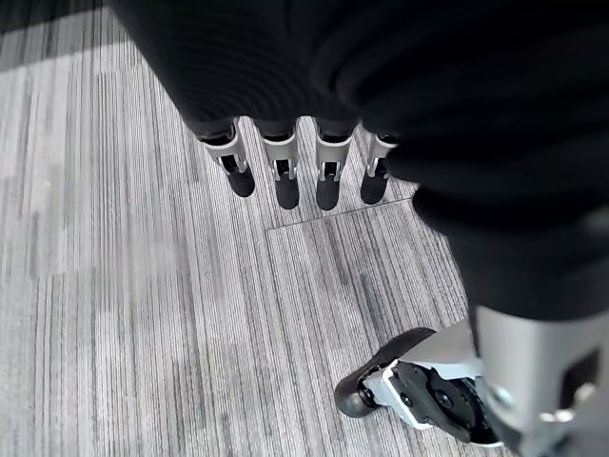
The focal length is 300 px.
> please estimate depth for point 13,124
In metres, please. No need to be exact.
0.66 metres
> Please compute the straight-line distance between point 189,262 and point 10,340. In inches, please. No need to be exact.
13 inches
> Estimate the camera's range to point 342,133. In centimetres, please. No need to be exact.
12 centimetres
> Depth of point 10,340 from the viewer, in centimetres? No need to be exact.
51 centimetres
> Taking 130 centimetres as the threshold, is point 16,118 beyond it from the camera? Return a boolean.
false
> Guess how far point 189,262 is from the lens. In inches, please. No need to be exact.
21 inches
